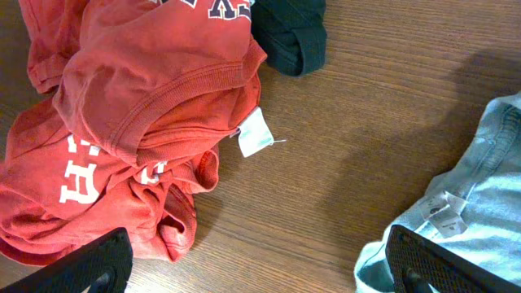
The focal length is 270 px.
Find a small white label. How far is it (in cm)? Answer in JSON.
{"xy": [256, 137], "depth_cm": 24.7}
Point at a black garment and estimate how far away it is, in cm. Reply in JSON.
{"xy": [288, 32], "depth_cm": 23.2}
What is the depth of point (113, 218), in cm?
21.0
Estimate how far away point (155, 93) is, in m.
0.201
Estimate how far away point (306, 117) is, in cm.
24.1
